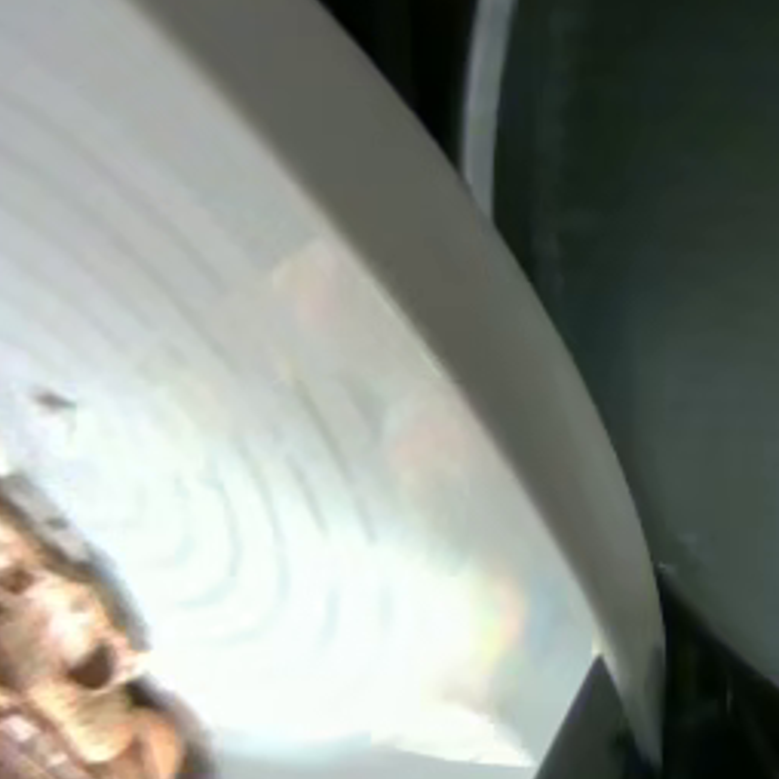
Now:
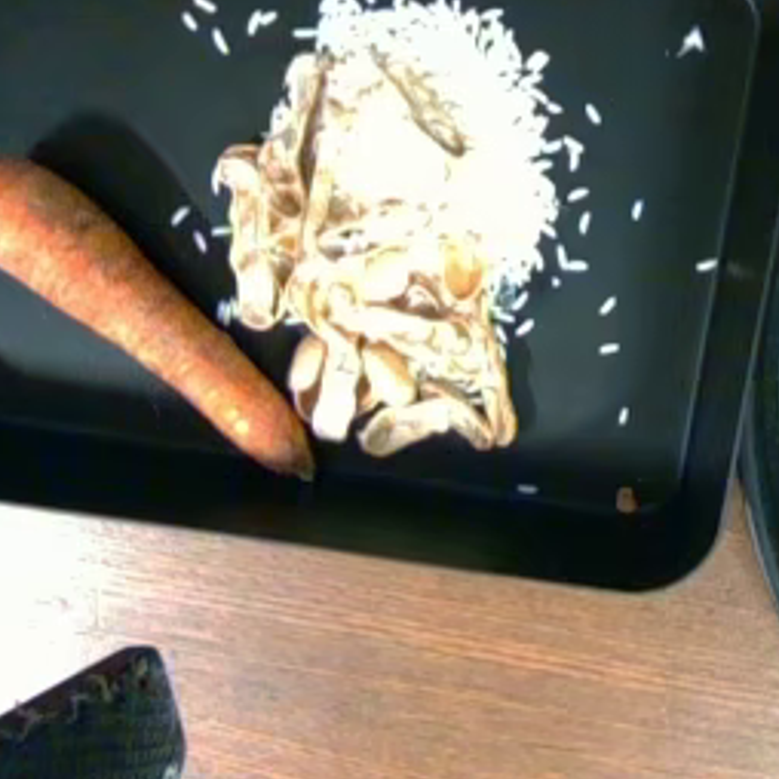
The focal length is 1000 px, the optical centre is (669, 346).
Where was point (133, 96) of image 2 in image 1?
out of view
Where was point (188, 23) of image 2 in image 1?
out of view
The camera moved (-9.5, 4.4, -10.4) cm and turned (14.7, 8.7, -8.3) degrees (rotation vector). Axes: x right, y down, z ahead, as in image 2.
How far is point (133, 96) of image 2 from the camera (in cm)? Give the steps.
Match in image 1: out of view, so can't triangulate
Depth by eye ≈ 28.9 cm
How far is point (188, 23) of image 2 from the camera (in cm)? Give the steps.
Match in image 1: out of view, so can't triangulate
Depth by eye ≈ 28.6 cm
